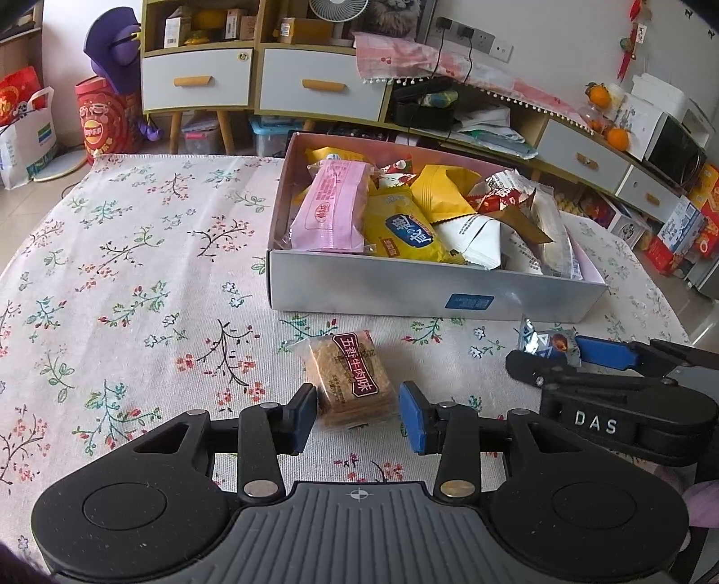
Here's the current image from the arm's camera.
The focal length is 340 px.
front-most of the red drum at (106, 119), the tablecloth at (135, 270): The tablecloth.
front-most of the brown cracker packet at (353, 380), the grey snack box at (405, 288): The brown cracker packet.
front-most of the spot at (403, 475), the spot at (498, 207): The spot at (403, 475).
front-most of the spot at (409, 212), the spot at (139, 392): The spot at (139, 392).
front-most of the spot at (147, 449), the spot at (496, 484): The spot at (147, 449).
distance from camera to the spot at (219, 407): 15.5 centimeters.
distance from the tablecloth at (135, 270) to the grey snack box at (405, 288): 19.1 centimeters.
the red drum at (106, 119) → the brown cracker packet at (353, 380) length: 128.0 centimeters.
